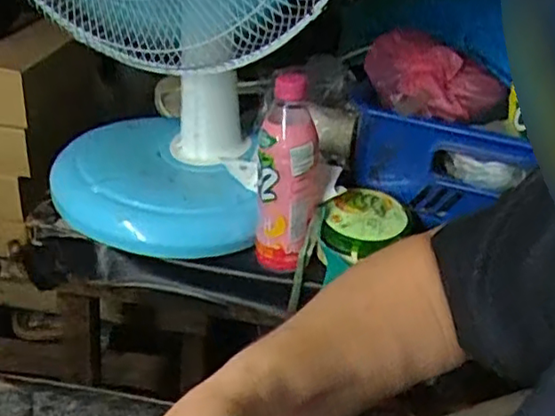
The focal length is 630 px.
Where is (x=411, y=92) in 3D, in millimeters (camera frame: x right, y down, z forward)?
(149, -128, 706)

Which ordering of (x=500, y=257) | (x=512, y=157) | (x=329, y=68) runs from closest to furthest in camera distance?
(x=500, y=257)
(x=512, y=157)
(x=329, y=68)

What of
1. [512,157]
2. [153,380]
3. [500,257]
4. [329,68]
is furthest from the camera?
[153,380]

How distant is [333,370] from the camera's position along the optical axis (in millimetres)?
331

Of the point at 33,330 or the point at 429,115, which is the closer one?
the point at 429,115

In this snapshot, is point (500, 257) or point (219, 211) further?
point (219, 211)

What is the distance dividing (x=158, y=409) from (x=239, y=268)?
1.059ft

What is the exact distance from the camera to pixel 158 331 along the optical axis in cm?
101.0

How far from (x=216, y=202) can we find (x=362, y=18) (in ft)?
1.423

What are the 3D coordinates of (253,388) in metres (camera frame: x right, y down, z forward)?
(-0.011, 0.083, 0.291)

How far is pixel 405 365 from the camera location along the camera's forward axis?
362 millimetres

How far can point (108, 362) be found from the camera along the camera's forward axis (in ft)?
3.657

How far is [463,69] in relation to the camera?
0.742 meters

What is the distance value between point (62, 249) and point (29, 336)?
484mm

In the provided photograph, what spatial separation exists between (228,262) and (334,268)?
0.124 metres

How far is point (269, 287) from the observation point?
0.697 m

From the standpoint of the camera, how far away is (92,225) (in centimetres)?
69.7

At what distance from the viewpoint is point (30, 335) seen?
44.38 inches

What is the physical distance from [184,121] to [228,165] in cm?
7.4

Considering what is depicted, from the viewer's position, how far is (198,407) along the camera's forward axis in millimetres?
267

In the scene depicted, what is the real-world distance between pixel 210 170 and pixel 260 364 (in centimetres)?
49.5

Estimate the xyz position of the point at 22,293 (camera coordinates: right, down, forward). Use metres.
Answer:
(-0.403, 0.136, 1.000)

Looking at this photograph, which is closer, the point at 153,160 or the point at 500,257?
the point at 500,257
